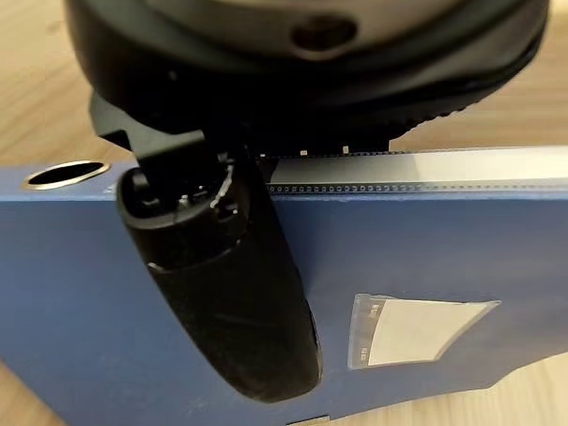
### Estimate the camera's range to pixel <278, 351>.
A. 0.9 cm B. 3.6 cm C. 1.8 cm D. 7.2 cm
D

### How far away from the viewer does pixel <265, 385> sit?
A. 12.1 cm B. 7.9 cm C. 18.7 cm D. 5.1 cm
B

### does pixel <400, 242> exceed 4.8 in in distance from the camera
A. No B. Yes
A

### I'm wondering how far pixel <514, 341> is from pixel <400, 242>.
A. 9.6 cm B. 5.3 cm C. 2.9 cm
A

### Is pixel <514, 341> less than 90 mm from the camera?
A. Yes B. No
B

